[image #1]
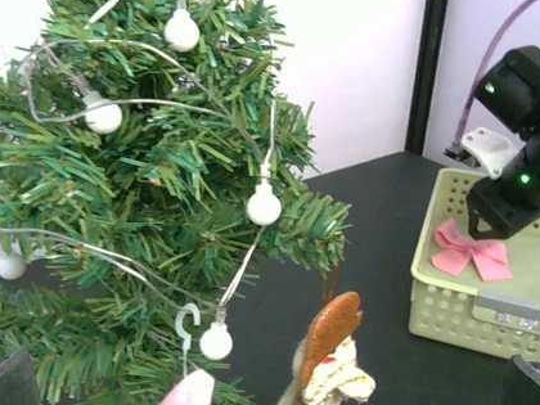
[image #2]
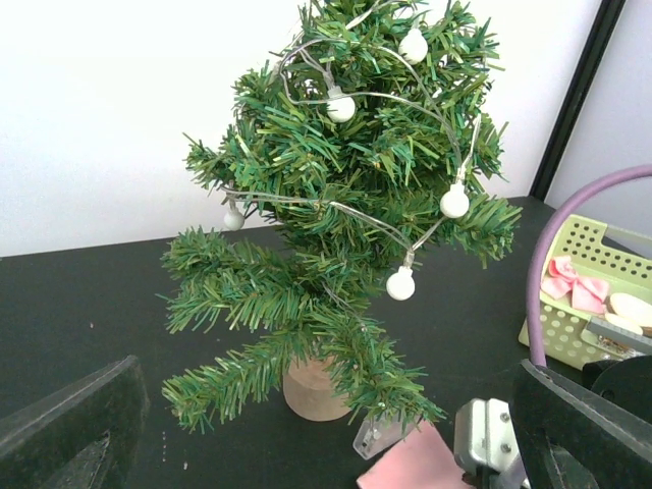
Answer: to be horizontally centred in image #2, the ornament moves left.
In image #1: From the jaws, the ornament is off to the left as seen in the photo.
